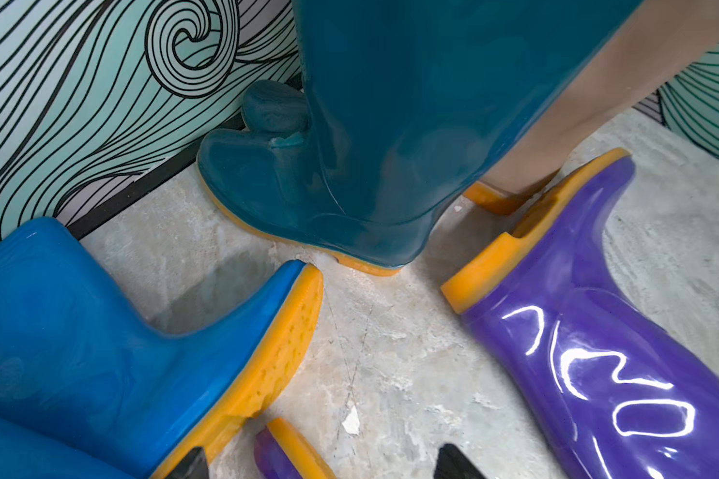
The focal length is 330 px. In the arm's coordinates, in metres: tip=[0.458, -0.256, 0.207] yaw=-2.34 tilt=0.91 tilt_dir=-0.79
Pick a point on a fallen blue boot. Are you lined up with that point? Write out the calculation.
Fallen blue boot: pixel (64, 336)
Going straight down, the gripper lands at: (316, 441)
Gap right in the picture: about -0.199 m
Gap up in the picture: about 0.072 m
Picture right, in the arm's axes = (cos(yaw), sin(yaw)) = (cos(-2.34), sin(-2.34)) = (-0.696, -0.718)
Picture up, in the arm's axes = (-sin(yaw), cos(yaw)) = (0.718, -0.696)
Move = gap right * picture right + gap up * picture up = -0.199 * (-0.696, -0.718) + 0.072 * (0.718, -0.696) = (0.190, 0.093) m
New position = tip + move = (0.458, -0.256) + (0.190, 0.093) = (0.648, -0.163) m
Distance to move = sqrt(0.190^2 + 0.093^2) = 0.212 m
Lined up (within 0.02 m)? 0.212 >= 0.02, so no
